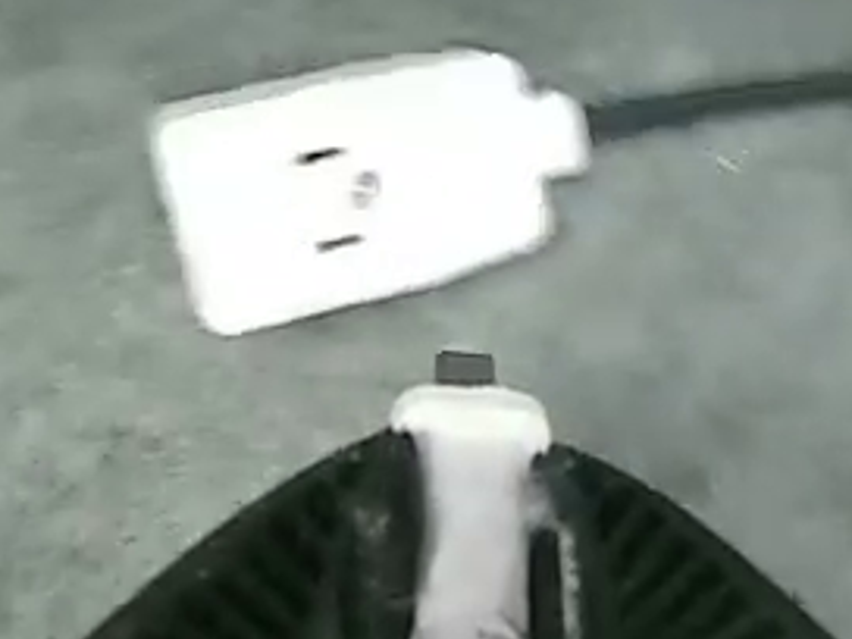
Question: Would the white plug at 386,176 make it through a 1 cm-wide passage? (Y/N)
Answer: N

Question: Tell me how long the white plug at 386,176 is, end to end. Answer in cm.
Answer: 6.1 cm

